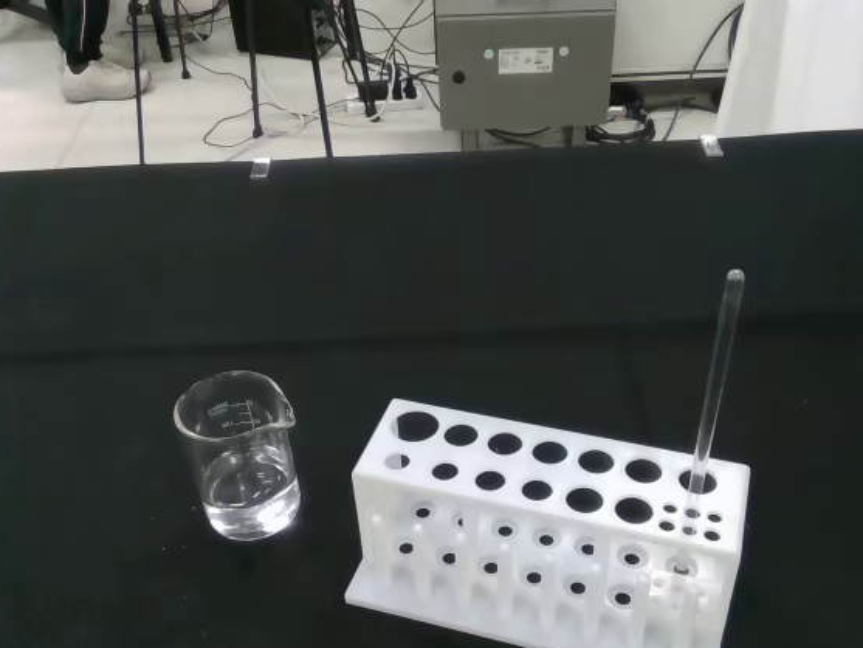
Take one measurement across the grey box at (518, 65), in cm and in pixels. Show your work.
Physical size ≈ 42.9 cm
Edge pixels: (439, 65), (611, 65)
Size in pixels = 611 - 439 = 172 px
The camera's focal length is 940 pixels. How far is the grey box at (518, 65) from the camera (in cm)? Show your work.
Distance = focal length · physical size / size in pixels = 940 · 42.9 / 172 = 234.5 cm
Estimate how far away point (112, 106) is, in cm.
289.4
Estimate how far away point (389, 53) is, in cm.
290.6
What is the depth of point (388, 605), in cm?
59.6
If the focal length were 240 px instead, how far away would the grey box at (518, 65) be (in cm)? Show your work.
Distance = focal length · physical size / size in pixels = 240 · 42.9 / 172 = 59.9 cm
